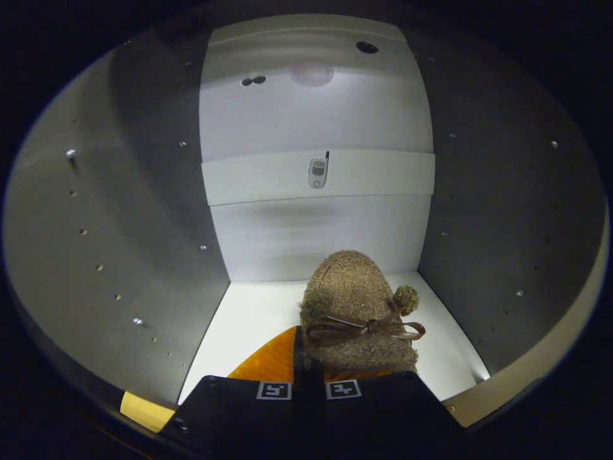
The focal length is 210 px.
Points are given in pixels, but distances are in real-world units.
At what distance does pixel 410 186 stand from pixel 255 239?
9.67 inches

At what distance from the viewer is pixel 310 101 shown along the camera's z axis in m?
0.229

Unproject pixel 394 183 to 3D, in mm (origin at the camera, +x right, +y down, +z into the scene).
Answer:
(125, -77, 272)

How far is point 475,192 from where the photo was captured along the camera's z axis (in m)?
0.182

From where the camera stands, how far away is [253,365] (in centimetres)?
8.1

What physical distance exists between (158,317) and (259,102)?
0.312m

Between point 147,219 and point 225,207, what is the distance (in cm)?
13.2

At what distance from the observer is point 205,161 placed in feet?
0.845

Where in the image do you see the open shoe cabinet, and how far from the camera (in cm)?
[151, 224], 16.2 cm

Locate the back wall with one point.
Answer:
(317, 236)

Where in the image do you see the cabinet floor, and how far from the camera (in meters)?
(253,319), 0.245 meters

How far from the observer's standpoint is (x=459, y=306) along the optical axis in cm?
20.7

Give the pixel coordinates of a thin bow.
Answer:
(366, 328)

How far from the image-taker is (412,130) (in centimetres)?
24.1

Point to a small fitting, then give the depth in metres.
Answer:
(318,172), 0.267 metres

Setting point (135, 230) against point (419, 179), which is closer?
point (135, 230)

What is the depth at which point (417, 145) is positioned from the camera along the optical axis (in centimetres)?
25.0

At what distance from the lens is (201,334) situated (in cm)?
20.5

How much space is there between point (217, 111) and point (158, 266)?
0.789ft

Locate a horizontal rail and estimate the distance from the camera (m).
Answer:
(381, 176), 0.268 m

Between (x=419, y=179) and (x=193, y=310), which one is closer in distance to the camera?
(x=193, y=310)

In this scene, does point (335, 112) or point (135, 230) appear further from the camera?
point (335, 112)

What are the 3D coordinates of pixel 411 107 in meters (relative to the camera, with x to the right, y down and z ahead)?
(0.152, -0.209, 0.227)
